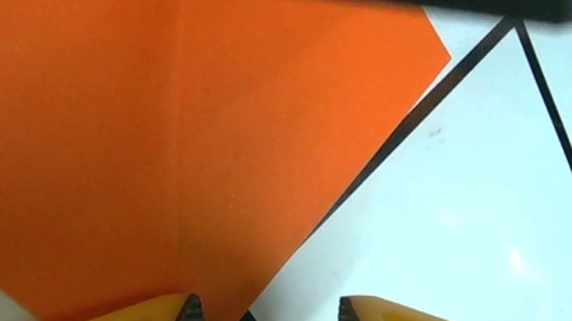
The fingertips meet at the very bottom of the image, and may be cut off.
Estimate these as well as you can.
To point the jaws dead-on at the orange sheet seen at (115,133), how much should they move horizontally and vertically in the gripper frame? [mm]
It's 24mm to the left and 32mm up in the gripper's frame.
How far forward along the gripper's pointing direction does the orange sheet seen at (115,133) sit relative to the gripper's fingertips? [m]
0.008m.
